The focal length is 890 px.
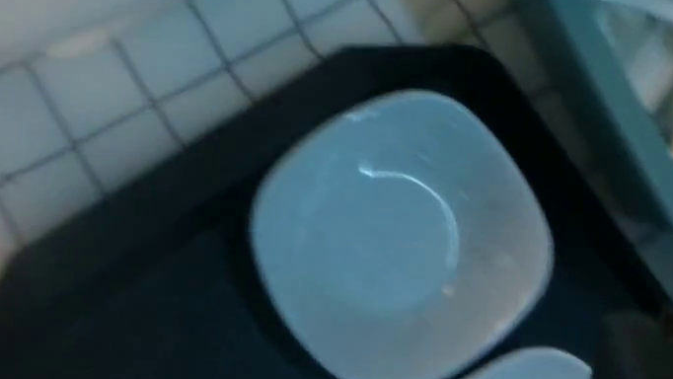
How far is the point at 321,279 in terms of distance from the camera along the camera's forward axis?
0.41m

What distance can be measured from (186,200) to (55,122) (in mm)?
74

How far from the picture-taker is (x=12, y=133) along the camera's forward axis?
15.71 inches

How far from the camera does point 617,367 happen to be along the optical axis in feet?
0.32

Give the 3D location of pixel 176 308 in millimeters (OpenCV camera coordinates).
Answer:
(-72, 53, 402)

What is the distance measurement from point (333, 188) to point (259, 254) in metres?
0.05

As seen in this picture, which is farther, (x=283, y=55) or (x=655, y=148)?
(x=283, y=55)

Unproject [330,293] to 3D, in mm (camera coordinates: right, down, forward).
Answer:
(-3, 48, 412)

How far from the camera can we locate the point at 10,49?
0.27 metres

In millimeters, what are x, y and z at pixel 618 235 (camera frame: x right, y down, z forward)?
(137, 22, 437)

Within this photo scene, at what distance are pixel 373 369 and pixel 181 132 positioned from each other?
0.14 meters

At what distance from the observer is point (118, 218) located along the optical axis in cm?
37.7

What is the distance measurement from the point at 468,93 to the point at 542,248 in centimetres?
8.7

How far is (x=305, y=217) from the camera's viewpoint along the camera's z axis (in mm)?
412

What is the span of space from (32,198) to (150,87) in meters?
0.07

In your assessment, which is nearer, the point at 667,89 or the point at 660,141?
the point at 660,141

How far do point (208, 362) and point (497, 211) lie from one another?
147 millimetres

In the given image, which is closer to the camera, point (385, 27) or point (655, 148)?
point (655, 148)

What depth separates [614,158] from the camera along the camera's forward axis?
418 millimetres

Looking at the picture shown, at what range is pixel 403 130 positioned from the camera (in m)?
0.41

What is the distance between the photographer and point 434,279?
0.42 m
